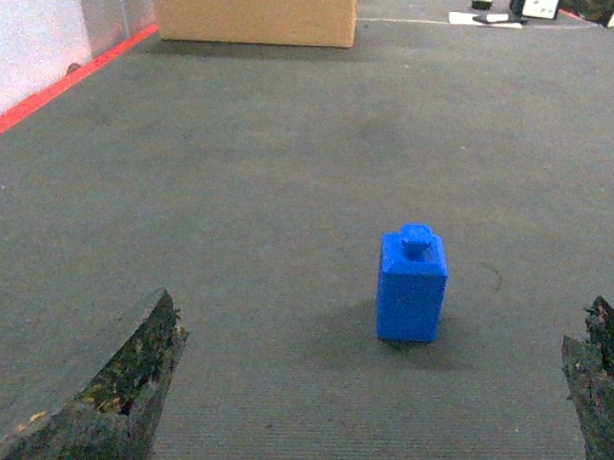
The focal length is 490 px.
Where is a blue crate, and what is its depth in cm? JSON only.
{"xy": [412, 266], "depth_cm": 33.9}
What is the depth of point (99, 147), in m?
0.654
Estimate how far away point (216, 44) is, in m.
1.134
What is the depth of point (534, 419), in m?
0.324
